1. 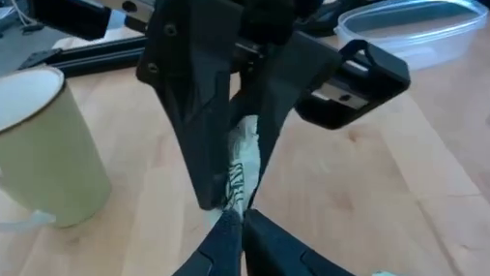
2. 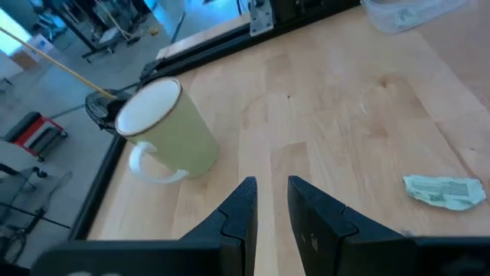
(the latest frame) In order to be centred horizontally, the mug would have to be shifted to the right.
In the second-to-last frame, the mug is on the left.
